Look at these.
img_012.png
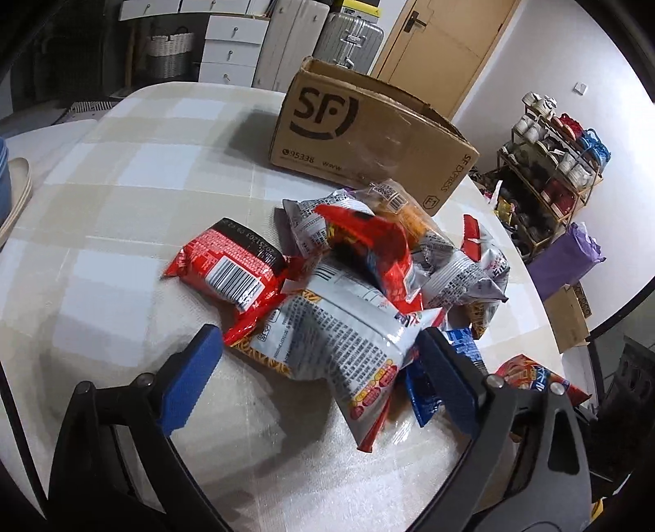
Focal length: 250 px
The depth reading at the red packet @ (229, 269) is 15cm.
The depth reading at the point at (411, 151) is 21cm.
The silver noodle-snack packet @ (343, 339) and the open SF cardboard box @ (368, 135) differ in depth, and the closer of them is the silver noodle-snack packet.
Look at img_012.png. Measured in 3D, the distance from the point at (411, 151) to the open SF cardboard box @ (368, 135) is 4cm.
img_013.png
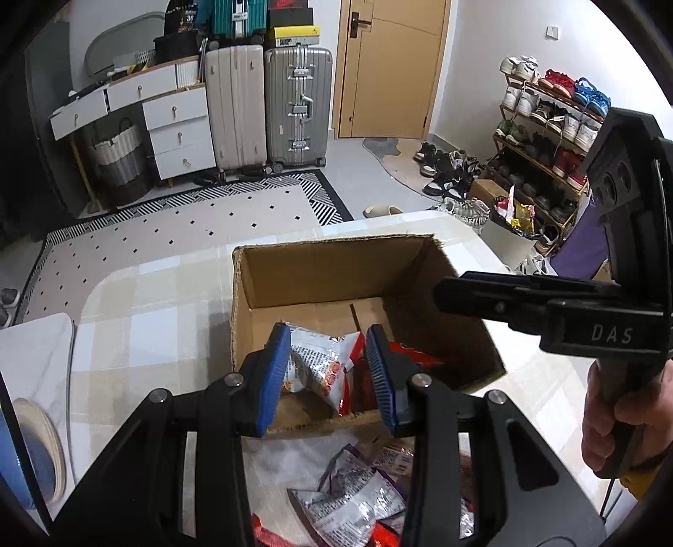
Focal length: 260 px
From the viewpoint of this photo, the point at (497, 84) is 143cm away.
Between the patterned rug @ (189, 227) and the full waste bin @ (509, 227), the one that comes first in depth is the full waste bin.
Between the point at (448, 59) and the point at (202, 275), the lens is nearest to the point at (202, 275).
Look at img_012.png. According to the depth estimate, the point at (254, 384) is 13cm from the camera.
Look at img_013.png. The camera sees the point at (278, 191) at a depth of 151cm.
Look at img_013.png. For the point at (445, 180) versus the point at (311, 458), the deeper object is the point at (445, 180).
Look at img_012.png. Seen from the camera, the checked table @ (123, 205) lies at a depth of 17cm.
